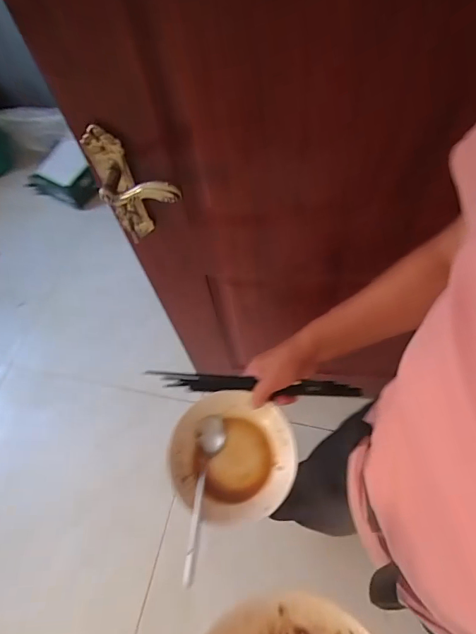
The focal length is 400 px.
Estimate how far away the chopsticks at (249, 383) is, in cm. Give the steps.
Opposite edges: (146, 374), (356, 387)
Real span parallel to the image plane ~ 29.6 cm
Span in the image = sqrt((356 - 146)**2 + (387 - 374)**2) = 210 px
Distance from the camera = focal length * real span / span in the image = 400 * 29.6 / 210 = 56.4 cm
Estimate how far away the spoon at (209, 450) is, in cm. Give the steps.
Opposite edges: (216, 416), (183, 584)
Real span parallel to the image plane ~ 22.4 cm
Span in the image = sqrt((216 - 183)**2 + (584 - 416)**2) = 171 px
Distance from the camera = focal length * real span / span in the image = 400 * 22.4 / 171 = 52.4 cm
